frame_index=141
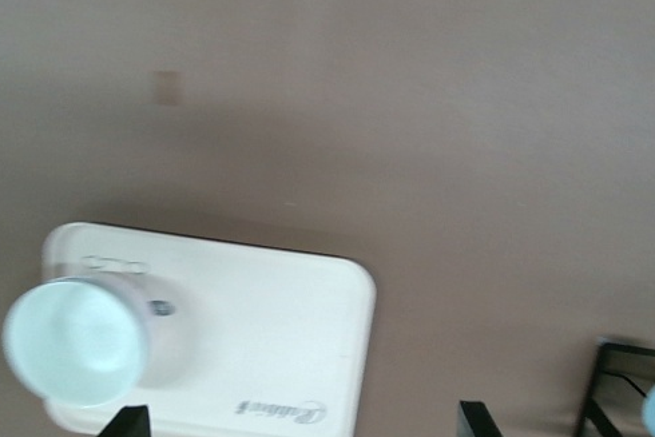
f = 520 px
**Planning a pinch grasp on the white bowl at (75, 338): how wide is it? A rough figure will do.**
approx. 5 in

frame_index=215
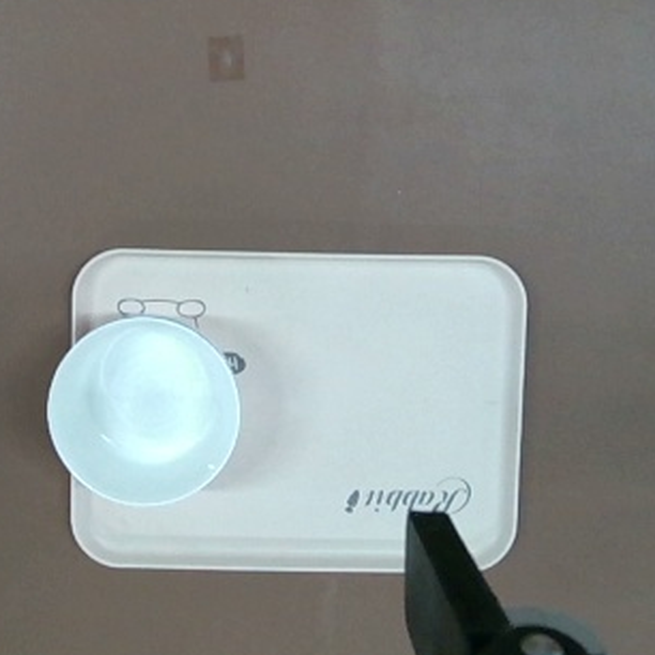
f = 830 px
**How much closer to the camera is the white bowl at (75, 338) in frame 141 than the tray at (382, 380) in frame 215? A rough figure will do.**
3 in

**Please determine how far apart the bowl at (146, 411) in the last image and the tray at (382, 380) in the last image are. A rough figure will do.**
approx. 6 in

